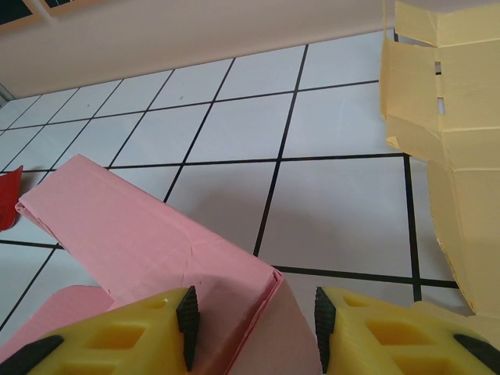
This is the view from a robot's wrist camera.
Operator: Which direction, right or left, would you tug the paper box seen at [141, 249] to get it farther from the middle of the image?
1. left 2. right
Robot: 1
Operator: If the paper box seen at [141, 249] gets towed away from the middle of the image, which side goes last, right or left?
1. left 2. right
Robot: 2
